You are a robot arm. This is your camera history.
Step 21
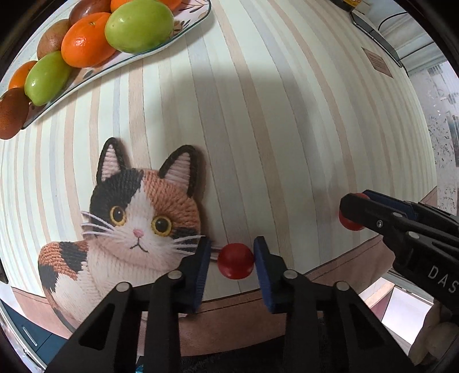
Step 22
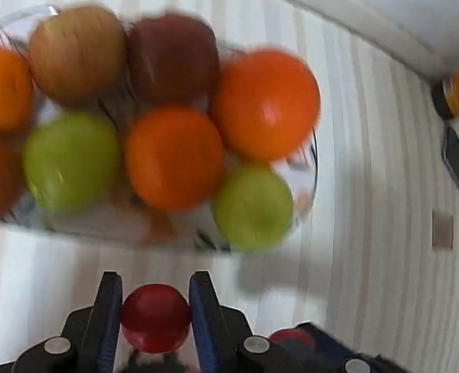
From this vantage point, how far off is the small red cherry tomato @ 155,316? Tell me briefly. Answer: It's about 10.8 cm away.
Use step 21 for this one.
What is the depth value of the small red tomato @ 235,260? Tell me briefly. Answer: I'd say 11.4 cm.
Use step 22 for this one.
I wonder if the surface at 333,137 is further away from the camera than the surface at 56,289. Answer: yes
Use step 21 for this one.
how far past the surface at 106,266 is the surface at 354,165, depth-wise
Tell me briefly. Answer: 2.4 cm, approximately.
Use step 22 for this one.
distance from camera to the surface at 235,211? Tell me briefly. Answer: Approximately 19.7 cm.
